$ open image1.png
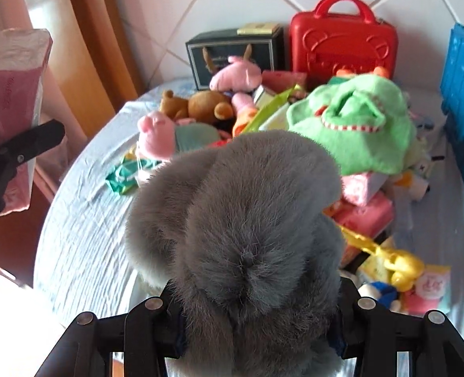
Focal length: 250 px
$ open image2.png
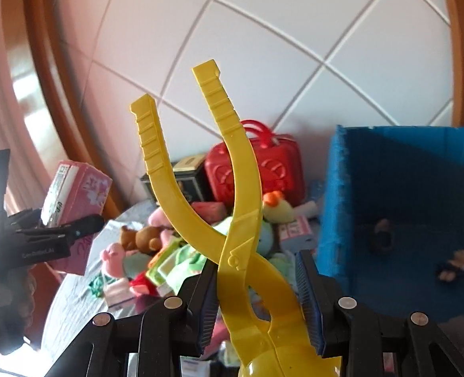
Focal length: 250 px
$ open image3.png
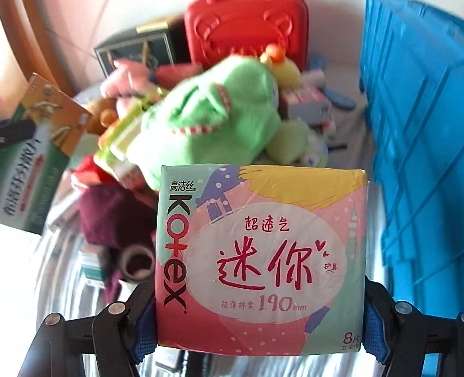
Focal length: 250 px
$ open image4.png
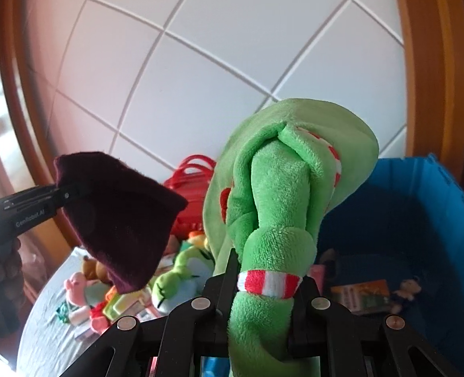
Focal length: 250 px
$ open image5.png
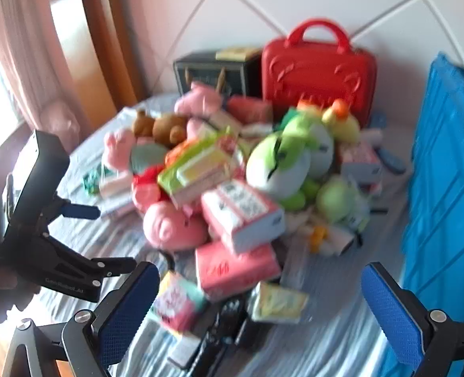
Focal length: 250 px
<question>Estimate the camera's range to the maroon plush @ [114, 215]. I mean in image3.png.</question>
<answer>31.0 cm</answer>
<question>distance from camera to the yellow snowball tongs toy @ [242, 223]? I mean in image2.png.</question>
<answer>9.6 cm</answer>
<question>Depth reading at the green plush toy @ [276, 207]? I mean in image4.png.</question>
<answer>7.4 cm</answer>
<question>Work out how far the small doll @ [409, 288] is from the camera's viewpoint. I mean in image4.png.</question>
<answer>44.5 cm</answer>
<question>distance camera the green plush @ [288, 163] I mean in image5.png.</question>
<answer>34.4 cm</answer>
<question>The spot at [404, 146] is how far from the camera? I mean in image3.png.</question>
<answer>20.5 cm</answer>
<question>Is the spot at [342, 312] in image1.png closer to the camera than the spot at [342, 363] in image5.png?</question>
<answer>yep</answer>
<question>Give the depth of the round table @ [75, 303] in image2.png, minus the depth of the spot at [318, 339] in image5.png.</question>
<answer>37.5 cm</answer>
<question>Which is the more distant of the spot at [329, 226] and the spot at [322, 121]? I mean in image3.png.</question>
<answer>the spot at [322, 121]</answer>
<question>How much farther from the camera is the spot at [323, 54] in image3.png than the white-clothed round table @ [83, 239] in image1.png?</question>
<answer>16.8 cm</answer>
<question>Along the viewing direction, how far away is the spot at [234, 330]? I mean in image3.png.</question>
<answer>7.8 cm</answer>
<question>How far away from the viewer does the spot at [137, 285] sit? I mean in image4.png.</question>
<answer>22.6 cm</answer>
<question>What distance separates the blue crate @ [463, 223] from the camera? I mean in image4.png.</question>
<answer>28.8 cm</answer>
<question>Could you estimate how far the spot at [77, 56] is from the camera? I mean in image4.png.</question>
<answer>74.6 cm</answer>
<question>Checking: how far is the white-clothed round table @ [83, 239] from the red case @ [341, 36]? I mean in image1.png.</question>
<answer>77.5 cm</answer>
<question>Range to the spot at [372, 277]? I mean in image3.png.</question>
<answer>29.6 cm</answer>
